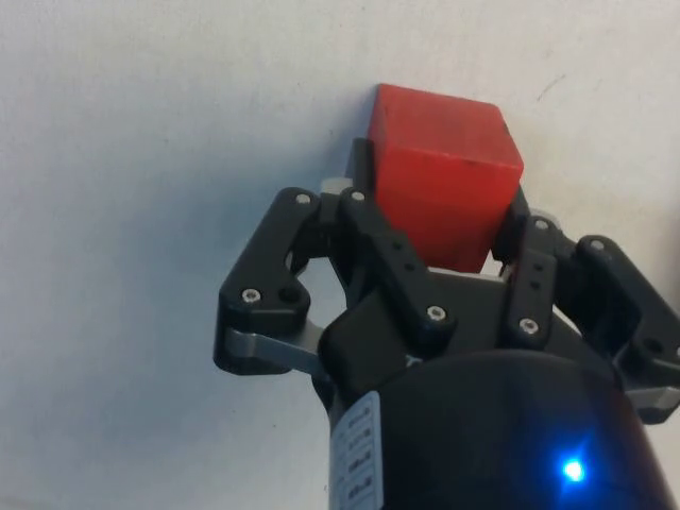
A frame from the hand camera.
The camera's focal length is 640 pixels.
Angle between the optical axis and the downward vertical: 38 degrees
